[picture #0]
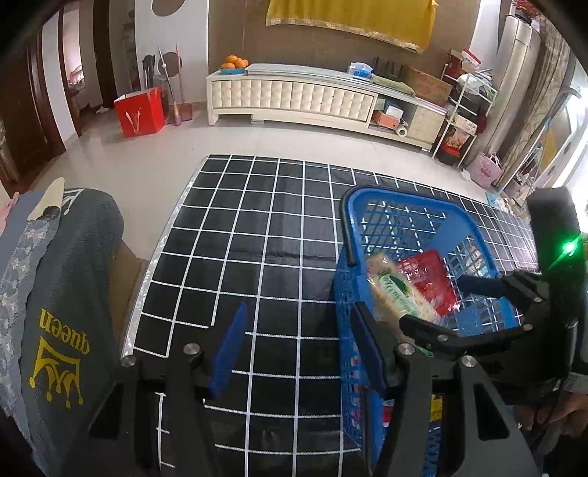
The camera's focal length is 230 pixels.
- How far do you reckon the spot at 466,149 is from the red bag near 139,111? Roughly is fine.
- About 97 inches, straight-line.
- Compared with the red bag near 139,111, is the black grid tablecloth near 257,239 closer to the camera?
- yes
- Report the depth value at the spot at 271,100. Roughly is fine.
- The spot at 271,100 sits about 48 inches away.
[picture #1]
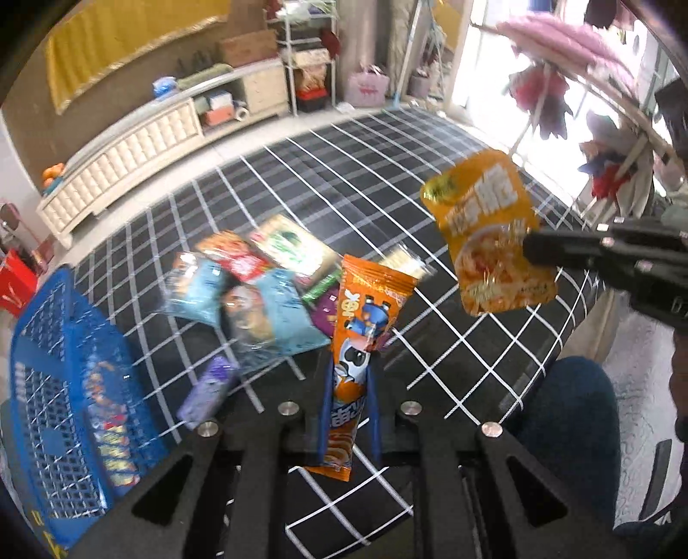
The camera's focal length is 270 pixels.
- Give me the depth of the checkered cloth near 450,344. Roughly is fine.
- About 10 inches.
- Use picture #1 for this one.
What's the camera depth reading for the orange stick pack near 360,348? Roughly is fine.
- Roughly 4 inches from the viewpoint.
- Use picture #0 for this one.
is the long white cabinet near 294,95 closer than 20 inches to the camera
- no
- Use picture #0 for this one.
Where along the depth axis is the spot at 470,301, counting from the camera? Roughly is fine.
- Depth: 8 inches.
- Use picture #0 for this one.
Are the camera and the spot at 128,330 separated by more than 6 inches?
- yes
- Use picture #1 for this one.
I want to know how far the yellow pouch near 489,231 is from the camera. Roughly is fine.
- The yellow pouch near 489,231 sits about 4 inches away.
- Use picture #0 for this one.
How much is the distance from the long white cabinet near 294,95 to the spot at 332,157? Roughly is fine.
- That's roughly 19 inches.
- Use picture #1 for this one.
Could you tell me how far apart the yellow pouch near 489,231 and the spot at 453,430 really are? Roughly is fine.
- About 4 inches apart.
